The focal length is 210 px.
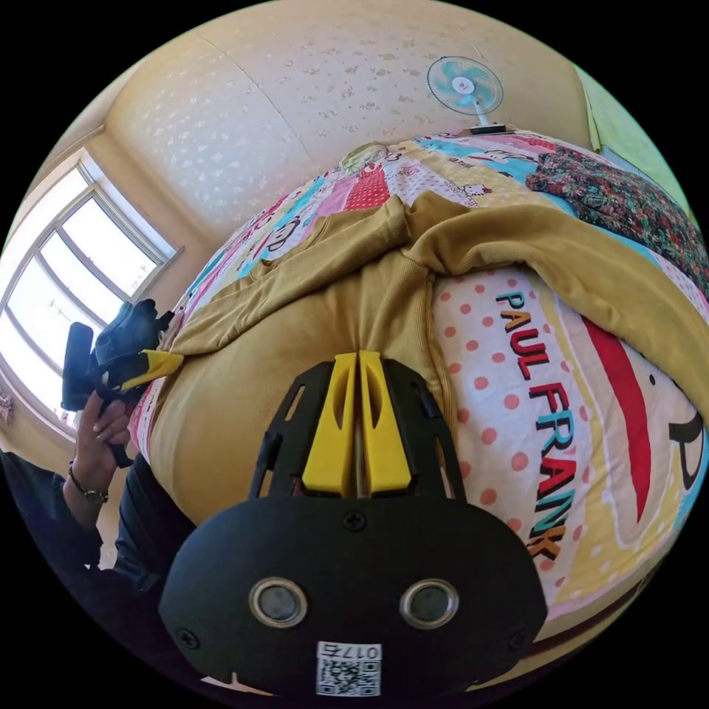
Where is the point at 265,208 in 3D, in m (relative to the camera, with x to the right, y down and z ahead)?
(-0.729, -1.284, 1.376)

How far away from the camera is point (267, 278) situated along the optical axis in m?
0.328

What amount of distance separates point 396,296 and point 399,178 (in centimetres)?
45.8

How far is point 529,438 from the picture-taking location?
81 millimetres

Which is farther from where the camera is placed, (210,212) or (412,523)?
(210,212)

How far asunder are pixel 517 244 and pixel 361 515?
208 millimetres

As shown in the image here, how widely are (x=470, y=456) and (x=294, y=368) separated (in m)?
0.147

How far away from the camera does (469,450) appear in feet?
0.302

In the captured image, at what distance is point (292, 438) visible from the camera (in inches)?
2.83

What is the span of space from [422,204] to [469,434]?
27.2 centimetres

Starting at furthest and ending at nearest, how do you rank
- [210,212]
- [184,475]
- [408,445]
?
[210,212] → [184,475] → [408,445]

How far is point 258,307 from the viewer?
10.87 inches

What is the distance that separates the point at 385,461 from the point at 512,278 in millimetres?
180

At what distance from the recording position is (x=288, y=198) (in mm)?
1118

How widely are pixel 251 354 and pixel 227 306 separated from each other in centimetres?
21.7

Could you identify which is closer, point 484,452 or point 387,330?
point 484,452

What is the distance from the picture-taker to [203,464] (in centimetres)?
16.2

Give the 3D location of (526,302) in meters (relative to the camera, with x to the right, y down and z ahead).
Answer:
(0.135, -0.045, 0.122)

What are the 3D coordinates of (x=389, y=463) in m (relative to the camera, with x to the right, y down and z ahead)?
(0.013, 0.034, 0.064)

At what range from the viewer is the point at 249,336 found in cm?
24.3

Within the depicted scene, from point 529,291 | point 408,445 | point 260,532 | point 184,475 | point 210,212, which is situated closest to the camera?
point 260,532

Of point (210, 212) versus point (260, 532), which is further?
point (210, 212)

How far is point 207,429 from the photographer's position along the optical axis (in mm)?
186
